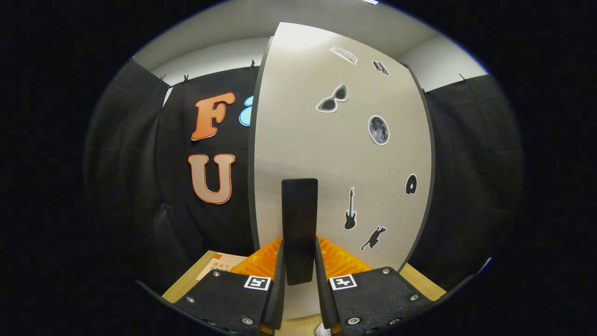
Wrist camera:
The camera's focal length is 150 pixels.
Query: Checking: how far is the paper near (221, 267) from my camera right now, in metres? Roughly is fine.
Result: ~0.41 metres.
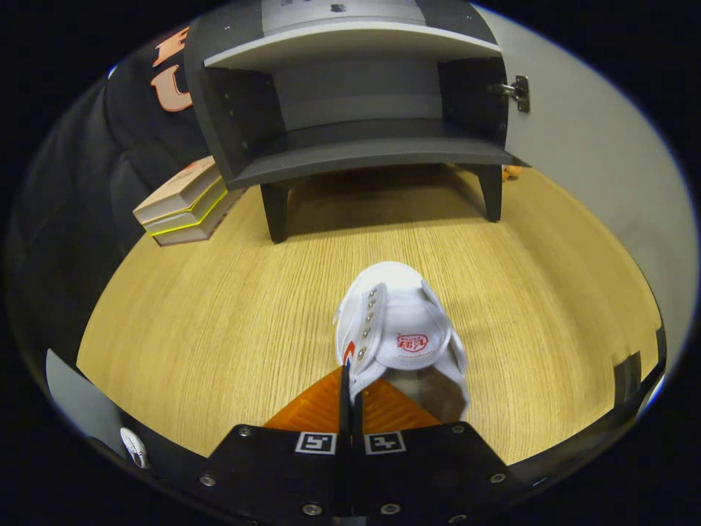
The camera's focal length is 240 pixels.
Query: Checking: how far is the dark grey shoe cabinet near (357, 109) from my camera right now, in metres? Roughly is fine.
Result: ~0.38 metres.
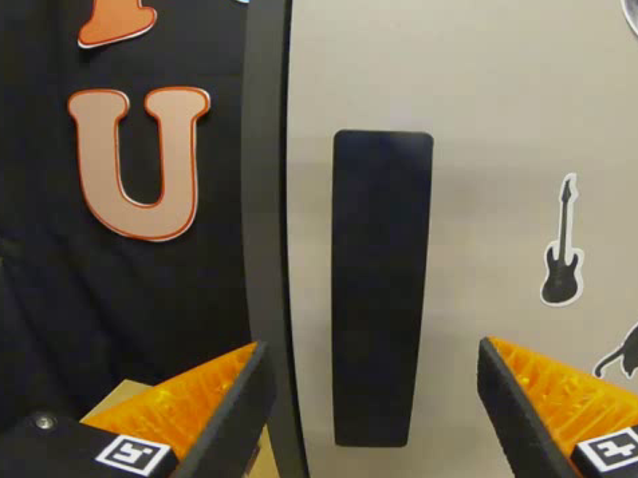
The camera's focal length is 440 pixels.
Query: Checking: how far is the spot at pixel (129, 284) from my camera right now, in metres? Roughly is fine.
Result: ~0.81 metres.
